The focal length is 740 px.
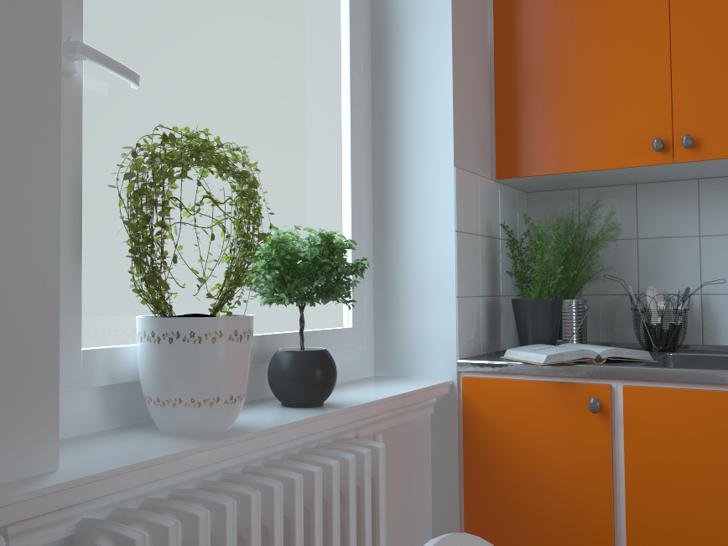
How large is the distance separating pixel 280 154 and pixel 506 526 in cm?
116

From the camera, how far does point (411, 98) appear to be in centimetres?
221

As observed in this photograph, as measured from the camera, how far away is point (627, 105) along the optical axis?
221 centimetres

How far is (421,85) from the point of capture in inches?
86.3

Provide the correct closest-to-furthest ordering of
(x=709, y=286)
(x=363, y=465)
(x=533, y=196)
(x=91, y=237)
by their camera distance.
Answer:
1. (x=91, y=237)
2. (x=363, y=465)
3. (x=709, y=286)
4. (x=533, y=196)

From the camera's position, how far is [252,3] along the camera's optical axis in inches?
68.5

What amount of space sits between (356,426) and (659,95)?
1.30 meters

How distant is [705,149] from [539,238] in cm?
51

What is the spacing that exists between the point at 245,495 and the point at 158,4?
96 centimetres

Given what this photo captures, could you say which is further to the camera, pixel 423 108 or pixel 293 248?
pixel 423 108

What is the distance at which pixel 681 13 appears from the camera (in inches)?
84.5

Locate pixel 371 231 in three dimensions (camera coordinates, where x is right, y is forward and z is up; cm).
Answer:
(2, 225, 12)

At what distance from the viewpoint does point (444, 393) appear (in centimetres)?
210

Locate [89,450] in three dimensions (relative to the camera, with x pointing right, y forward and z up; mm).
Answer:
(-439, 1168, -284)

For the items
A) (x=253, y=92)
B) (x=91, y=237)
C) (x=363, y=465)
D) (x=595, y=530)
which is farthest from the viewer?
(x=595, y=530)

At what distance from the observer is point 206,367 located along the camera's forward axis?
1.27 metres

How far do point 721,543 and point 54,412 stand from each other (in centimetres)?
154

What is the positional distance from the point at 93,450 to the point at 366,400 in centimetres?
71

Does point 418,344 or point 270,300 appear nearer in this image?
point 270,300

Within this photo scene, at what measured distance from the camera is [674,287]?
248 cm

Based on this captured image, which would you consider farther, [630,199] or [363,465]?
[630,199]

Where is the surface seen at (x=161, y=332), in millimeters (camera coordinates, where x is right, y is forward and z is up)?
(-349, 1266, -103)

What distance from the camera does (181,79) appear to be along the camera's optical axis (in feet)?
5.00
